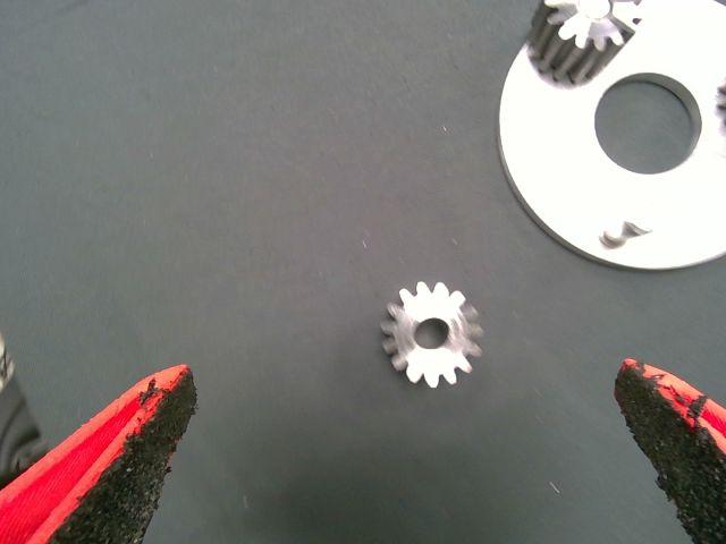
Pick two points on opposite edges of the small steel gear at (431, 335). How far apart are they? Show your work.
Physical span ≈ 4.1 cm
Endpoints: (405, 369), (463, 296)
Apparent span = √((463 - 405)² + (369 - 296)²) = 93 px
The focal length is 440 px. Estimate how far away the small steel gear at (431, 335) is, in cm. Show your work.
Depth = focal length × physical span / apparent span = 440 × 4.1 / 93 = 19.4 cm
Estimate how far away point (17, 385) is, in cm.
21.3
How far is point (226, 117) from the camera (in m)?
0.21
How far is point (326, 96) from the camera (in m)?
0.21
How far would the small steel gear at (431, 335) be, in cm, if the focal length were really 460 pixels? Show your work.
Depth = focal length × physical span / apparent span = 460 × 4.1 / 93 = 20.3 cm
